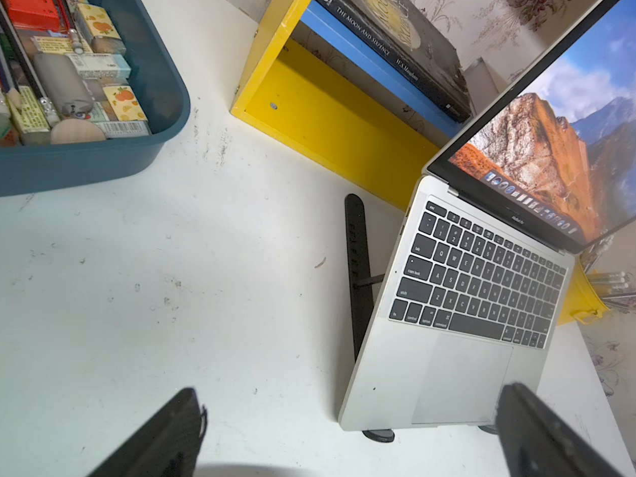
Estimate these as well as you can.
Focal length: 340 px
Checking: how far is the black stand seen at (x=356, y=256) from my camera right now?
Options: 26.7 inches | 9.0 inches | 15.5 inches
15.5 inches
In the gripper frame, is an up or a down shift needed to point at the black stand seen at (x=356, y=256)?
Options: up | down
down
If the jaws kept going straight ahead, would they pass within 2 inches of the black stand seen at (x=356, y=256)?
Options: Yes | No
No
